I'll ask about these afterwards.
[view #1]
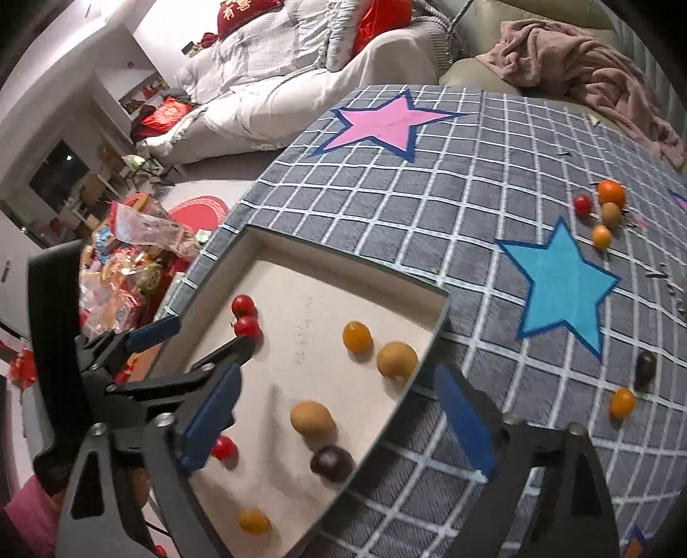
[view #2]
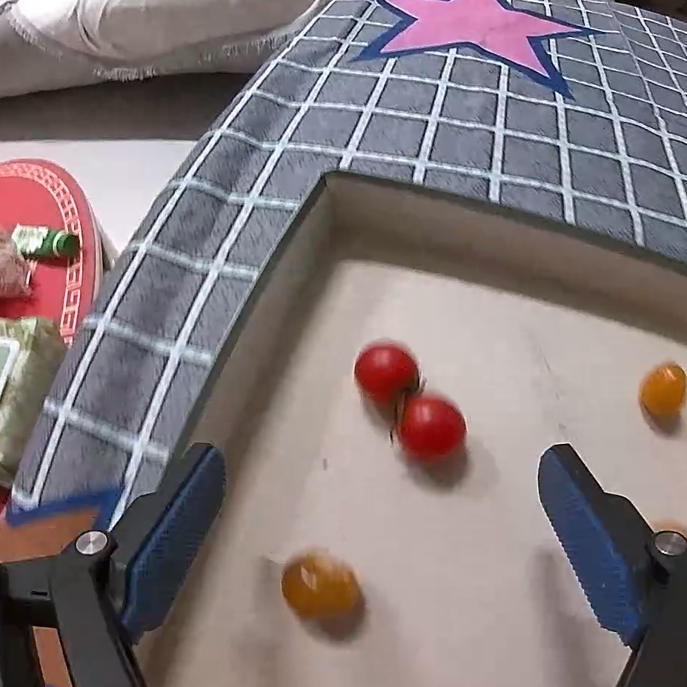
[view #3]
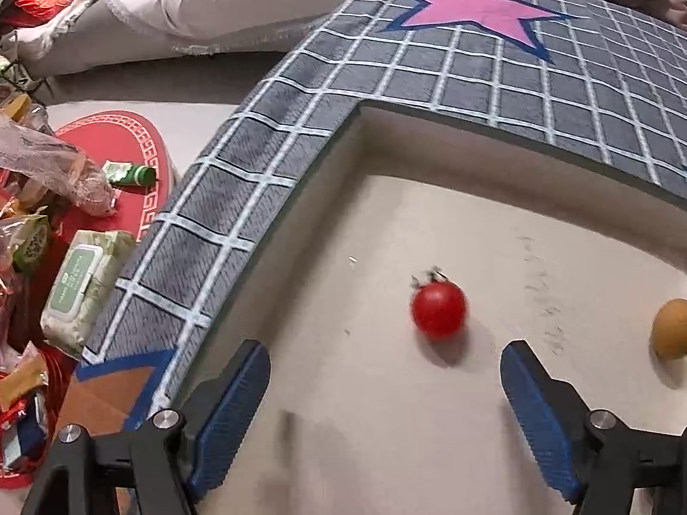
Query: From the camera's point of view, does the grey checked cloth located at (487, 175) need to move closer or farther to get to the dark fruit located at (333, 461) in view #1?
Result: Closer.
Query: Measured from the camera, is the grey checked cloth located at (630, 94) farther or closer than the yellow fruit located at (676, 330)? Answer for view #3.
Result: Farther.
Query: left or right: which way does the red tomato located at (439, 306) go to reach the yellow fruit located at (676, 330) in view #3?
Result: Right.
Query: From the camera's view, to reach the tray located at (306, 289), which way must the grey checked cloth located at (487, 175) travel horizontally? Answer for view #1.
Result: Left.
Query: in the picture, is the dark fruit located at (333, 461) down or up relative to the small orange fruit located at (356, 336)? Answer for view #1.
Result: Down.
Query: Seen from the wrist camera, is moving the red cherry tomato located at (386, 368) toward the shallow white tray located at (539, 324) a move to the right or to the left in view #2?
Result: Right.
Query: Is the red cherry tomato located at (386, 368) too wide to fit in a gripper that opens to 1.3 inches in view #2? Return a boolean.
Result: False
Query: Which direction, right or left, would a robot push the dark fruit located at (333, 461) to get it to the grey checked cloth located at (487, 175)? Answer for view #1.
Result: Right.
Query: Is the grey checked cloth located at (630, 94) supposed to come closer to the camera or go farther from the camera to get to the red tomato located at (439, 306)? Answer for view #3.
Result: Closer.
